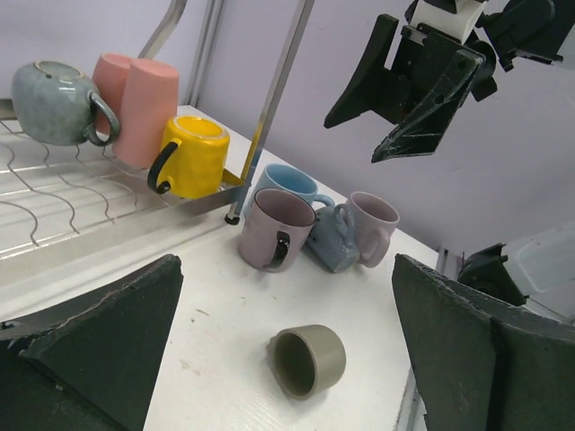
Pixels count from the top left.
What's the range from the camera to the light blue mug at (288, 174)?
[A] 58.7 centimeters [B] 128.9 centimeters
[A] 58.7 centimeters
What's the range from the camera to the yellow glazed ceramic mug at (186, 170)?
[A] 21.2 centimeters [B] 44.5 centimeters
[B] 44.5 centimeters
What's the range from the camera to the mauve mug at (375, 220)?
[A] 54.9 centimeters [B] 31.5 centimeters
[A] 54.9 centimeters
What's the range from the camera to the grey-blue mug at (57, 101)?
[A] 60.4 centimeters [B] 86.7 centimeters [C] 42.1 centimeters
[C] 42.1 centimeters
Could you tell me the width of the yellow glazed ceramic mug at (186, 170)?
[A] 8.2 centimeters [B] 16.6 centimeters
[A] 8.2 centimeters
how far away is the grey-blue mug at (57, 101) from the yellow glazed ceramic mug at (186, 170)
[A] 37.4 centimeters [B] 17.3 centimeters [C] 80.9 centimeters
[B] 17.3 centimeters
